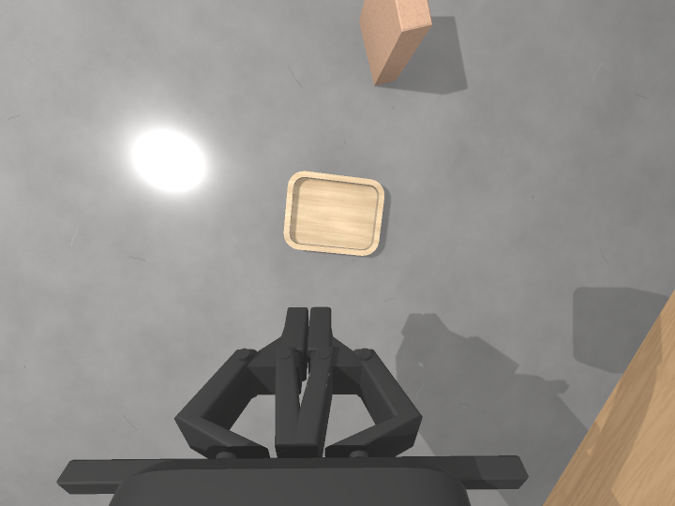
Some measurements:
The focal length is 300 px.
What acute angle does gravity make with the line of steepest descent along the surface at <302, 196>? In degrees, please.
90
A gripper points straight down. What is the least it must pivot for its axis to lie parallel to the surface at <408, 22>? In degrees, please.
90
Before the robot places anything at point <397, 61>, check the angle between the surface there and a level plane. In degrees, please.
90
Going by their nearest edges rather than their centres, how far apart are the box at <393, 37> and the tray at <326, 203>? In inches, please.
3.0
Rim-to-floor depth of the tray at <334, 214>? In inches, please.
0.3
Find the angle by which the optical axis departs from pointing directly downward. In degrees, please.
9
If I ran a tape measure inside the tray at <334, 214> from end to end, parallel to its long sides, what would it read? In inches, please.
2.8
